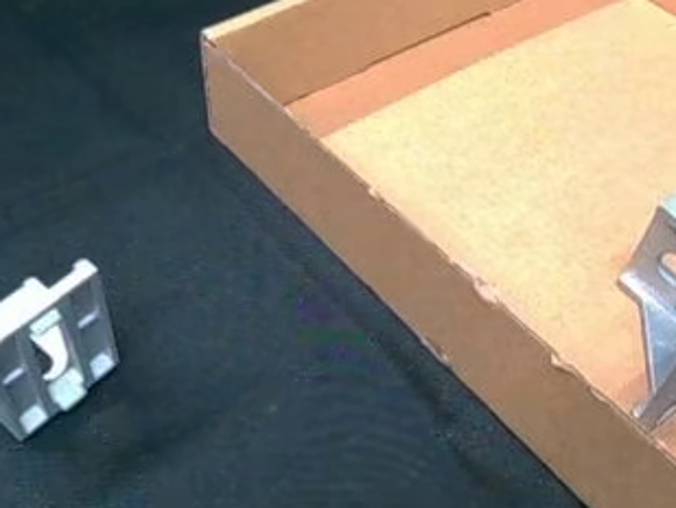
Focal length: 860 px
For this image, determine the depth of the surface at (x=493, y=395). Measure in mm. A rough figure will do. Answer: 228 millimetres
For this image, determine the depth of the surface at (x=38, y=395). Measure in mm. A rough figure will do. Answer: 211 millimetres
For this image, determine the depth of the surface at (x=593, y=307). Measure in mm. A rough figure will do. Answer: 257 millimetres
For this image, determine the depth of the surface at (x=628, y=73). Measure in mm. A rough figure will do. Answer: 334 millimetres
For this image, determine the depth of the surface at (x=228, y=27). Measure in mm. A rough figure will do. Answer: 275 millimetres
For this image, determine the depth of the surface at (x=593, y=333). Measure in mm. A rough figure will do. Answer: 250 millimetres
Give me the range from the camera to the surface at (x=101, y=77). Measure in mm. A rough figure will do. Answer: 318 millimetres
